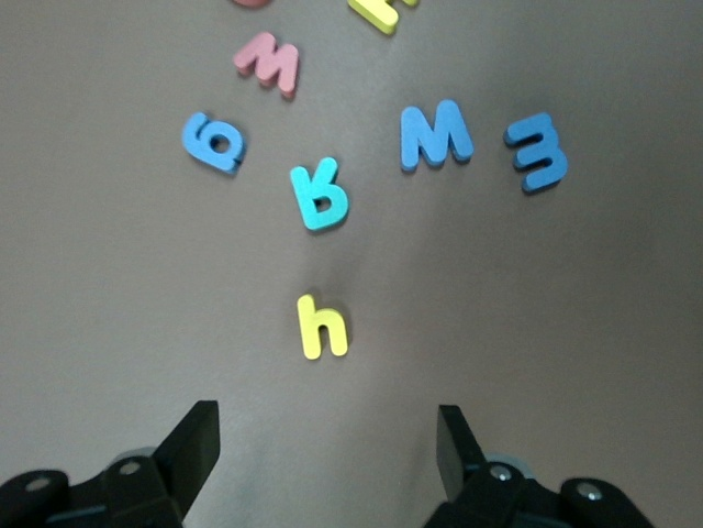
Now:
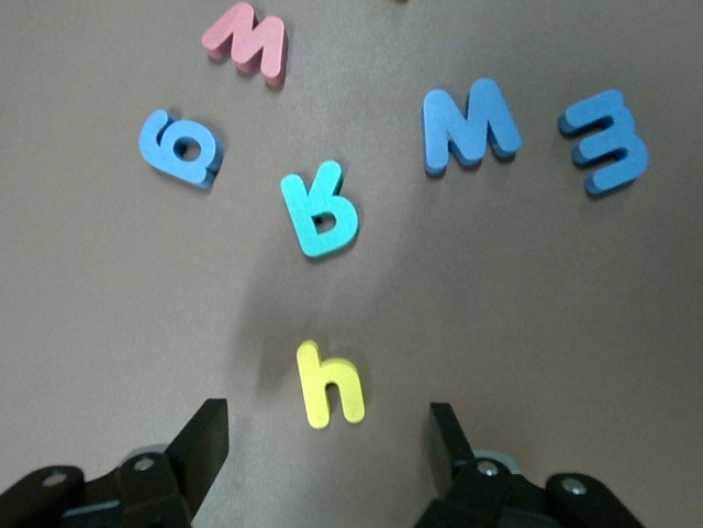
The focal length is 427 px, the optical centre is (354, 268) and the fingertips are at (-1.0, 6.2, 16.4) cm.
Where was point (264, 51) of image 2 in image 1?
[281, 70]
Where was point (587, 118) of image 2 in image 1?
[523, 133]
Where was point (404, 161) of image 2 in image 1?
[385, 160]
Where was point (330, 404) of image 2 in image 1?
[321, 342]
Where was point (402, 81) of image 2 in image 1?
[386, 99]
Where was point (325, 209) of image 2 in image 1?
[323, 194]
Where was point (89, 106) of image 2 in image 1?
[143, 106]
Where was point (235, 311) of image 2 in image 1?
[251, 270]
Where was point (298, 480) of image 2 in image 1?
[295, 399]
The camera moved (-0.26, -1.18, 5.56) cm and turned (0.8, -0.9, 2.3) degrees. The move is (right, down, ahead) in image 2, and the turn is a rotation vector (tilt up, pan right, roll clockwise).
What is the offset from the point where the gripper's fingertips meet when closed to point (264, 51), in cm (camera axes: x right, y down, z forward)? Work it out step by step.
Match in image 1: (281, 70)
Lens distortion: small
Corrected for the turn = (281, 70) rotated by (-0.8, 0.9, -2.3) degrees = (281, 81)
Shift in y = 81 - 51 = 30 px
Pixels from centre = 81 - 268 = -187 px
Depth = (focal length * move down - pixels from centre * move ahead) / shift = (427 * (-1.18) - (-187) * 5.56) / 30 = (-503.86 - (-1039.72)) / 30 = 535.86 / 30 = 17.9 cm
Right of the camera = (x - centre x) * depth / focal length = (264 - 354) * 17.9 / 427 = -3.8 cm
Down from the camera = (y - centre y) * depth / focal length = (51 - 268) * 17.9 / 427 = -9.1 cm
From the fingertips = (right, down, depth) - fingertips = (-3.8, -9.1, 17.9) - (-1.0, 6.2, 16.4) = (-2.8, -15.3, 1.5) cm
Between the fingers? no
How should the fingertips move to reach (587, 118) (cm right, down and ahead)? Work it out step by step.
Match in image 1: (523, 133)
Lens distortion: small
Corrected for the turn = (523, 133) rotated by (-0.8, 0.9, -2.3) degrees = (525, 132)
Shift in x = 525 - 587 = -62 px
Pixels from centre = 525 - 354 = 171 px
Depth = (focal length * move right - pixels from centre * move ahead) / shift = (427 * (-0.26) - 171 * 5.56) / (-62) = (-111.02 - 950.76) / (-62) = -1061.78 / (-62) = 17.1 cm
Right of the camera = (x - centre x) * depth / focal length = (587 - 354) * 17.1 / 427 = 9.3 cm
Down from the camera = (y - centre y) * depth / focal length = (118 - 268) * 17.1 / 427 = -6.0 cm
From the fingertips = (right, down, depth) - fingertips = (9.3, -6.0, 17.1) - (-1.0, 6.2, 16.4) = (10.3, -12.2, 0.7) cm
Between the fingers? no
